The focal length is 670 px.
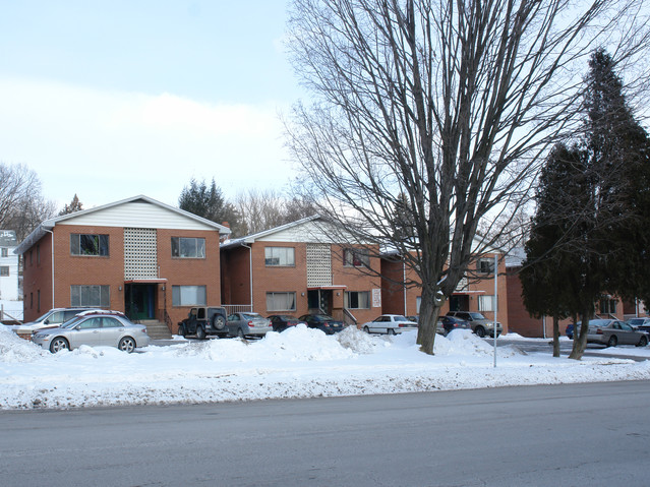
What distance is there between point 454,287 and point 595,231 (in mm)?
4995

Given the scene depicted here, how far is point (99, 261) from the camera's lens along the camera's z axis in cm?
3911

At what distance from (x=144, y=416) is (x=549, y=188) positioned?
50.6 feet

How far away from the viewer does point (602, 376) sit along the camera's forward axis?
18.7 meters

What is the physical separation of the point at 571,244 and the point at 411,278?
27772 mm

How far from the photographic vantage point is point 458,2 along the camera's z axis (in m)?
19.0

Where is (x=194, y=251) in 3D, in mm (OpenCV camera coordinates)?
(-8241, 516, 42156)

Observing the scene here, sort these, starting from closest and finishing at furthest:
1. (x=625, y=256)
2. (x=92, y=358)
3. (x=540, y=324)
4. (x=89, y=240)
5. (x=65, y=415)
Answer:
(x=65, y=415), (x=92, y=358), (x=625, y=256), (x=89, y=240), (x=540, y=324)

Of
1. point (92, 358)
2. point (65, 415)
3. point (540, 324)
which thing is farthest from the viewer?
point (540, 324)

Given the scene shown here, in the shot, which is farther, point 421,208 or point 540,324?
point 540,324

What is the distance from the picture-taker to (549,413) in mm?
11515

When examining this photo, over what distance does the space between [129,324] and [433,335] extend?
35.7ft

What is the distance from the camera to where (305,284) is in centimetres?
4540

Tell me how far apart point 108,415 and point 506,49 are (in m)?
14.8

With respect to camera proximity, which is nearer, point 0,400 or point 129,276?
point 0,400

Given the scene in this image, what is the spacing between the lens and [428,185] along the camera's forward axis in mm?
20434

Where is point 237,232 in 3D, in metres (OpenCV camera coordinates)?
(-10.23, -1.31, 77.90)

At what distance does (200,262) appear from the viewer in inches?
1659

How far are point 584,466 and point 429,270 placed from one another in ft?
46.8

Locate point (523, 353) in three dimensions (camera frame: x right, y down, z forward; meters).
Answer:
(7.45, 4.13, 25.08)

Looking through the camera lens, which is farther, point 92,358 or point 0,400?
point 92,358

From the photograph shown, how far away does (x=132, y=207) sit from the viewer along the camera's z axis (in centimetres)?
4033

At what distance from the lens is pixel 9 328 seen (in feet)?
99.2
